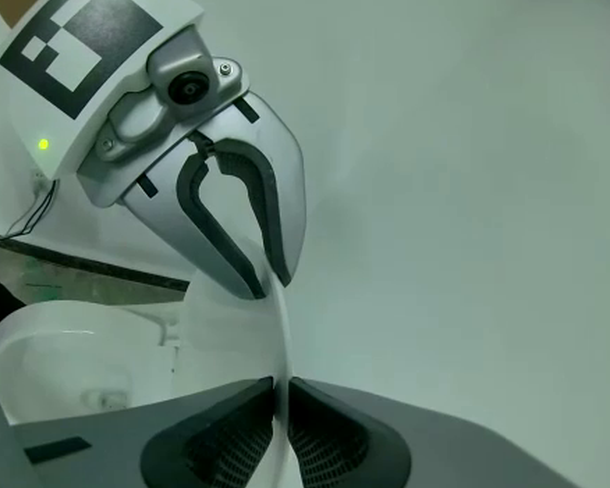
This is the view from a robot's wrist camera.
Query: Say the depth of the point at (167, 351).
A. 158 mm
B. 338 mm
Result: B
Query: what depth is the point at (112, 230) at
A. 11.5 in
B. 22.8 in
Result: B
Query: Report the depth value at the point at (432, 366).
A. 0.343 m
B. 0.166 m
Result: A
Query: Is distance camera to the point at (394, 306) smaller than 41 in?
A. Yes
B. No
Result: A
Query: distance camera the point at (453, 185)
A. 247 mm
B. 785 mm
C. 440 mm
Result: C
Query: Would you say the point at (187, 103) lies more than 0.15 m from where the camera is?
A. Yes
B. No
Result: B
